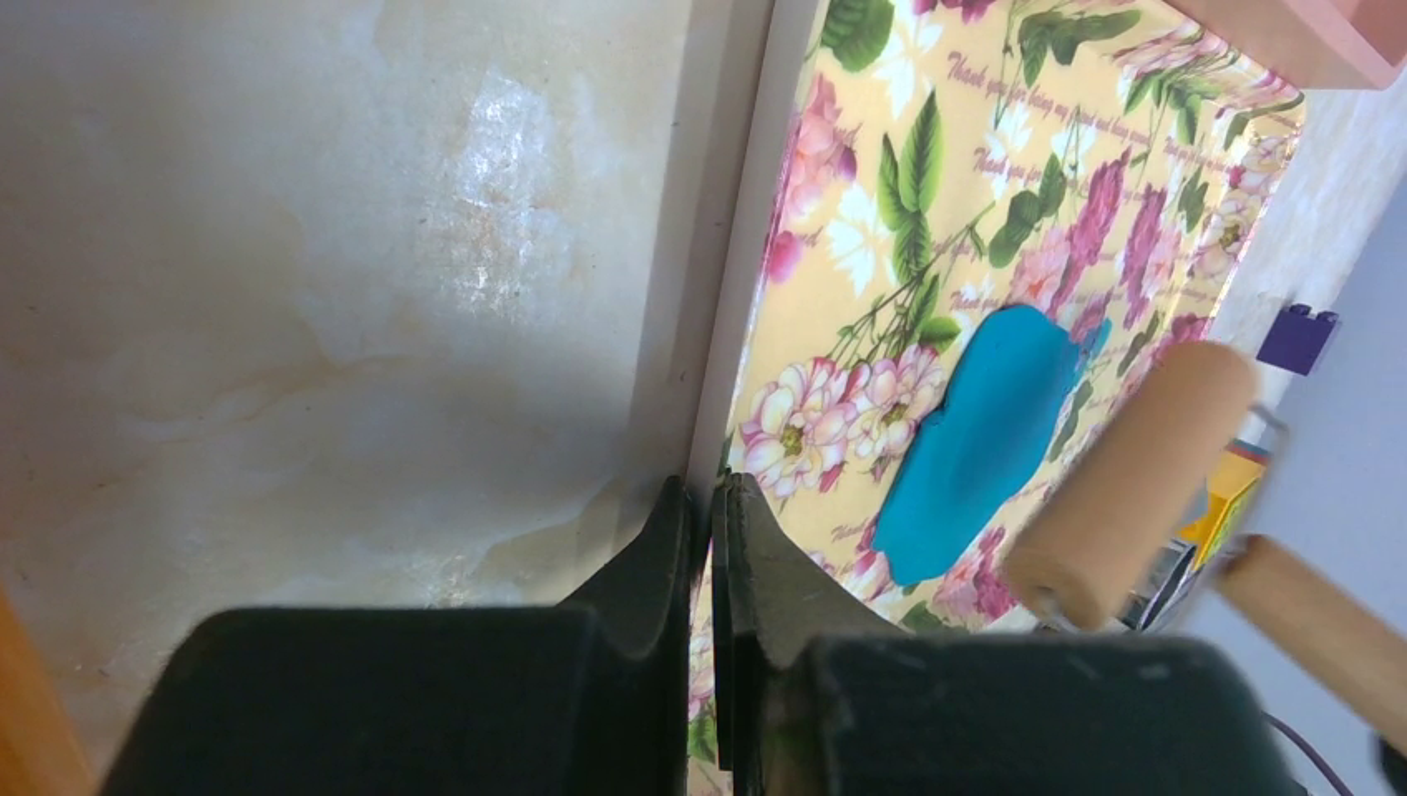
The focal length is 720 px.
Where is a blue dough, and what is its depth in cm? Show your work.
Position in the image: (974, 456)
Opposite edges: (898, 582), (1053, 321)
Span in pixels = sqrt((1053 - 898)**2 + (582 - 321)**2) = 304 px
Physical span ~ 10.0 cm
Distance = focal length * physical span / span in pixels = 720 * 10.0 / 304 = 23.7 cm
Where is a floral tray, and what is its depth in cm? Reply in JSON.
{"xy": [1042, 145], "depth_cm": 18.5}
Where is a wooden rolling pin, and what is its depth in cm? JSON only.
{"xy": [45, 737], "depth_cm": 8.7}
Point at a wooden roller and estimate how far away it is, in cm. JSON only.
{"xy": [1082, 554], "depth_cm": 18.9}
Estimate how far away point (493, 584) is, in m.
0.130
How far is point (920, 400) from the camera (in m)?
0.197
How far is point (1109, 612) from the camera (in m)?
0.186
